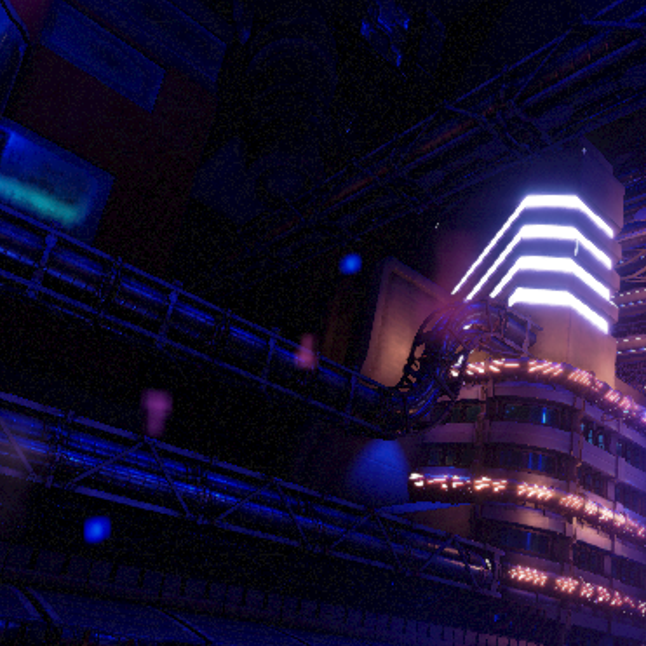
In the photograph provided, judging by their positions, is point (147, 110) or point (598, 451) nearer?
point (147, 110)

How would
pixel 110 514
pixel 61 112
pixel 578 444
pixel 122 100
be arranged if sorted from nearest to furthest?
pixel 110 514, pixel 61 112, pixel 122 100, pixel 578 444

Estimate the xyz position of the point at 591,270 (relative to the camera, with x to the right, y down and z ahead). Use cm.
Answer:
(1828, -329, 4269)

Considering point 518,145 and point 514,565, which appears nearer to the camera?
point 518,145

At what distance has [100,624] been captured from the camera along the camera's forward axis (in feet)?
39.7

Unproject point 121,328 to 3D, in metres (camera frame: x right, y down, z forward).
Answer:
(-8.00, 0.26, 21.10)

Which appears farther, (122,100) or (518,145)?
(122,100)

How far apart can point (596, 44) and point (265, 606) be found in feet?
70.2

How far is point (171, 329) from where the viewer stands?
22317mm

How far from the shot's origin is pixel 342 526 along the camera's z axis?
2207cm

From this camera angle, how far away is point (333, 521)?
21.9m

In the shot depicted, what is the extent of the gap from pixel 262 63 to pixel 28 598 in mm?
44273

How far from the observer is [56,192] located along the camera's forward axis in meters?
29.6

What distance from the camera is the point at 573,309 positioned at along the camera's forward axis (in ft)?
130

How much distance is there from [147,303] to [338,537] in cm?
1164

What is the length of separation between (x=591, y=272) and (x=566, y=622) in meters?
23.5

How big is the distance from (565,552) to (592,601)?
3.48 meters

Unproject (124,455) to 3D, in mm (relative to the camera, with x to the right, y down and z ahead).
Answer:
(-5992, 4018, 15787)

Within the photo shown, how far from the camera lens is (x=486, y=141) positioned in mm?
22097

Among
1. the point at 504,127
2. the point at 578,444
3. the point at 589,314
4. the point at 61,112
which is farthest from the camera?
the point at 589,314

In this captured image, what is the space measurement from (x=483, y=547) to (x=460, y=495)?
10427 millimetres

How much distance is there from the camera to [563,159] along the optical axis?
146 feet

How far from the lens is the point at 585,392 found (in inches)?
1469
